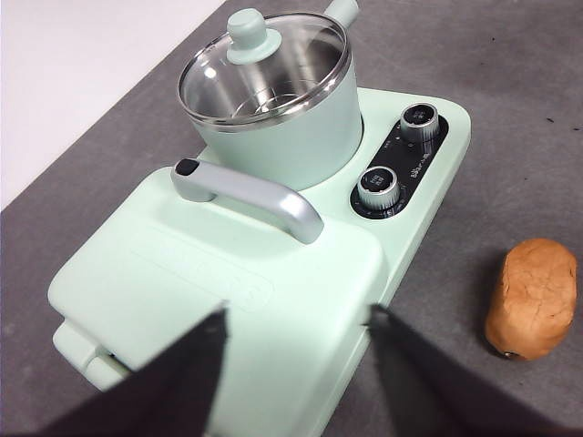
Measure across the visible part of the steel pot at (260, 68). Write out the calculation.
Actual size ≈ 15.7 cm
Edges: (179, 99), (356, 93)
Apparent size = sqrt((356 - 179)^2 + (99 - 93)^2) = 177 px
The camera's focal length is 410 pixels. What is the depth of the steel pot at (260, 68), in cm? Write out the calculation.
Distance from the camera = focal length * actual size / apparent size = 410 * 15.7 / 177 = 36.4 cm
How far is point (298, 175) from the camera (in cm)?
37.1
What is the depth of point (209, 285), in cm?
30.7
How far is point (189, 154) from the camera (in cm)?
55.9
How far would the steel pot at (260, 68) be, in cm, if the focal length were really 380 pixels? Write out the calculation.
Distance from the camera = focal length * actual size / apparent size = 380 * 15.7 / 177 = 33.7 cm
